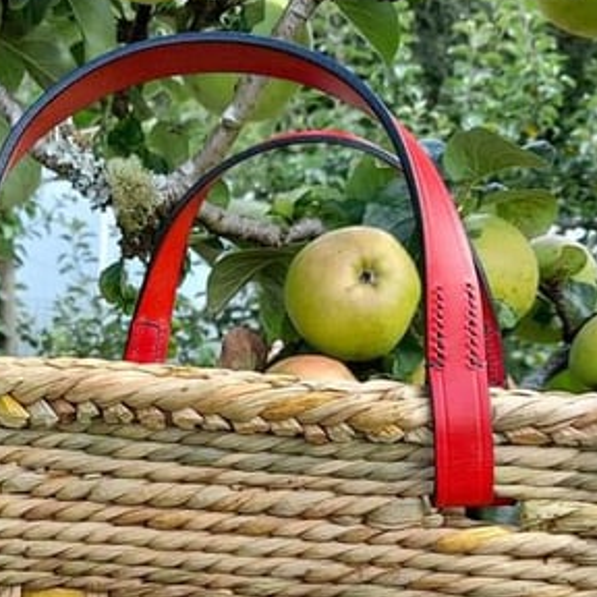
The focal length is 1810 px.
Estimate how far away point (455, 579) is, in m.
0.654
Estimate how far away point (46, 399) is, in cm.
67.7
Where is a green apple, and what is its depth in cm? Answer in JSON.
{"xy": [593, 1], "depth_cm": 90.2}
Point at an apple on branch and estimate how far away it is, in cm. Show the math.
Pixel: (353, 293)
Edges: (301, 334), (407, 251)
Apparent span = √((407 - 301)² + (334 - 251)²) = 135 px
Actual span ≈ 6.1 cm
Distance from the camera = focal length × actual span / apparent span = 1810 × 6.1 / 135 = 81.8 cm
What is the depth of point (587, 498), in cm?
64.4
